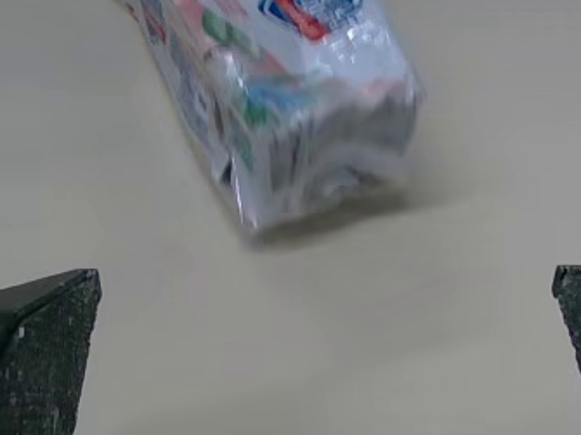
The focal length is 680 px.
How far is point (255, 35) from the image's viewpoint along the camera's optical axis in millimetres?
162

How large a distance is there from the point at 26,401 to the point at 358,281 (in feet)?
0.350

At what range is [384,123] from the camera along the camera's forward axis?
0.161 metres

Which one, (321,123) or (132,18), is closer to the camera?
(321,123)

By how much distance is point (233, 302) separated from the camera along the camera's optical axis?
16.1 centimetres

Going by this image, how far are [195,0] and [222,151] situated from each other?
38mm

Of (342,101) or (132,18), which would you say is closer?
(342,101)

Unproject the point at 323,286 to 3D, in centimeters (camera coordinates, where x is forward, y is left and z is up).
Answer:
(16.7, -0.8, -1.7)

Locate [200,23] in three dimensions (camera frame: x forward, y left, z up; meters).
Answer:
(0.163, 0.022, 0.046)

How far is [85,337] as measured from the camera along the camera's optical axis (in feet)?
0.323

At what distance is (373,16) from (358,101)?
27mm

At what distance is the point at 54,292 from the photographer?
8.5 cm

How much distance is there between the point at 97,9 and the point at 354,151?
10.1cm

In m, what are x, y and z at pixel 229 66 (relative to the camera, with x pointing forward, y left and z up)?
(0.156, 0.014, 0.034)

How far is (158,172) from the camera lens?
181mm

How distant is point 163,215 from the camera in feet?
0.568

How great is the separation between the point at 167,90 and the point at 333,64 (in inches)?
2.32

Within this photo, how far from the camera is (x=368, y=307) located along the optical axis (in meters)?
0.164

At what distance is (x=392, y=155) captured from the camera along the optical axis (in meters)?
0.168
